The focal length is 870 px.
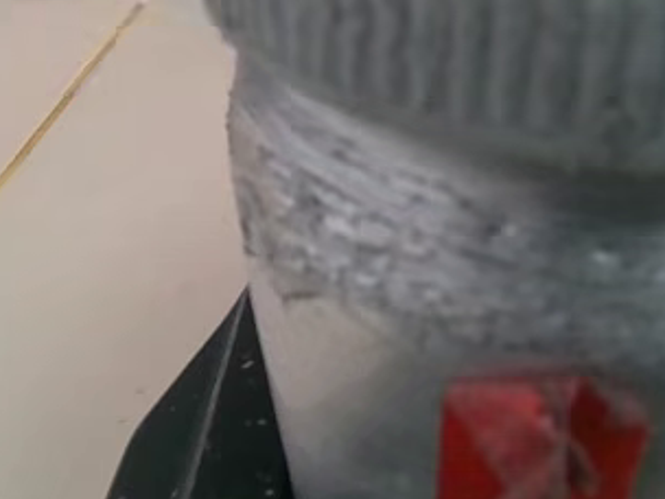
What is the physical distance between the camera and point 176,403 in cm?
7.2

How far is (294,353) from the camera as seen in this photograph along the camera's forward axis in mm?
59

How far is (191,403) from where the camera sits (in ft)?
0.235

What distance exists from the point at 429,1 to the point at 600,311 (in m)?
0.022

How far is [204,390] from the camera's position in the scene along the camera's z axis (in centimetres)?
7.3

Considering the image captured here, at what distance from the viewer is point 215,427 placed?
6.8cm

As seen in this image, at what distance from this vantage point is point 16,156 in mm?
448

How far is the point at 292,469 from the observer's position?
6.5 cm

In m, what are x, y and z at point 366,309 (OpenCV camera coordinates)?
(0.002, 0.004, 0.057)

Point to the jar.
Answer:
[607, 333]

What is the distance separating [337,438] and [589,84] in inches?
1.12

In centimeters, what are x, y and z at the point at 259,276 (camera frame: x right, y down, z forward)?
(-0.5, 0.2, 6.1)

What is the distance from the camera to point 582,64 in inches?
1.89
